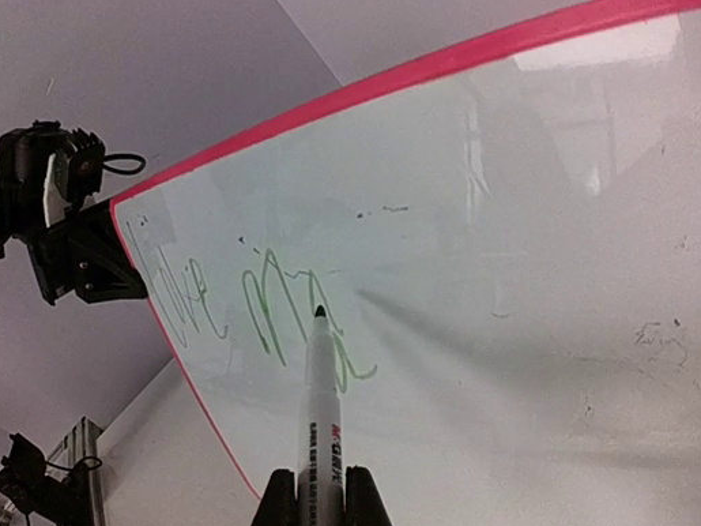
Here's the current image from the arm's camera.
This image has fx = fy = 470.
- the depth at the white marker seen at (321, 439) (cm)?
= 10.4
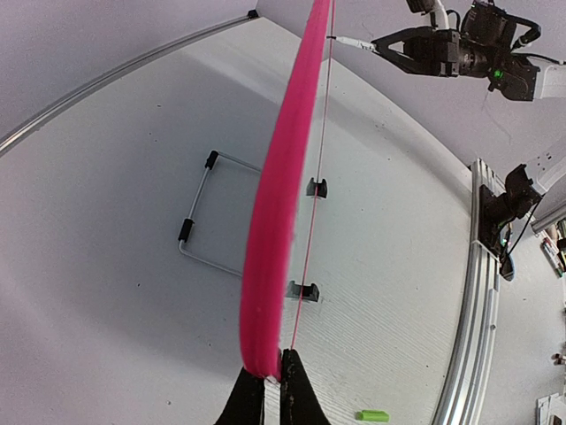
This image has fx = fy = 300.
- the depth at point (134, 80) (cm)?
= 44.3
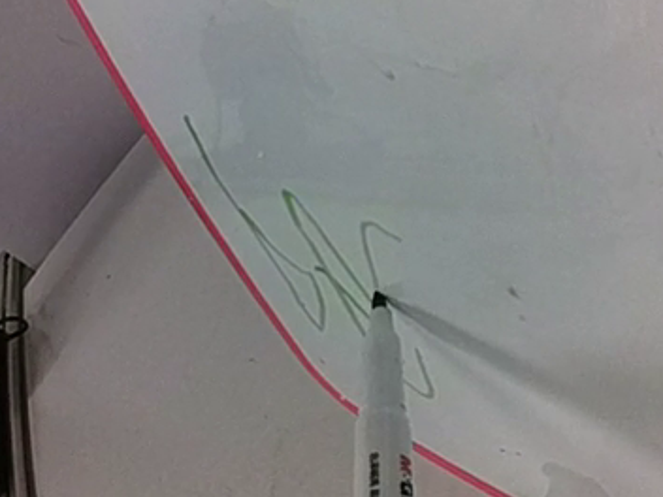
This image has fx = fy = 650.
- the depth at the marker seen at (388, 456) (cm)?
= 10.5
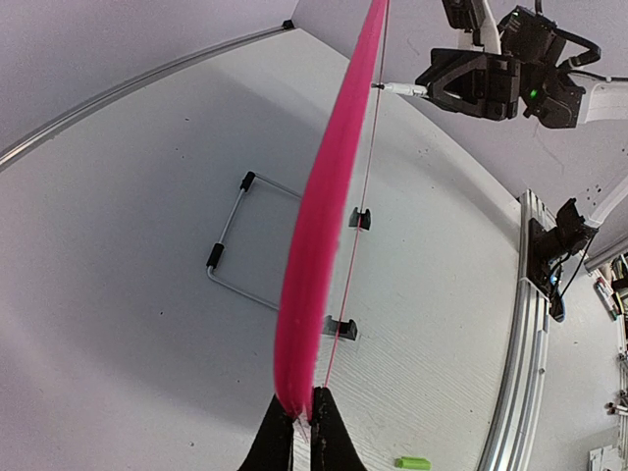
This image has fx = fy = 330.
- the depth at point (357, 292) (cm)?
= 39.8
